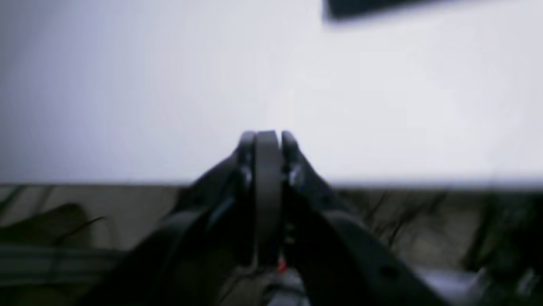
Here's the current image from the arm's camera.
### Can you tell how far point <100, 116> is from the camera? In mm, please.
313mm.

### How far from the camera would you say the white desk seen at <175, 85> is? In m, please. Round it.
0.29m.

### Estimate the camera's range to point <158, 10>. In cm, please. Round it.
33cm.

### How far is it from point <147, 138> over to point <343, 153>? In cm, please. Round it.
17cm.

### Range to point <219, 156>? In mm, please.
249mm.

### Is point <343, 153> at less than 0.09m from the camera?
No.

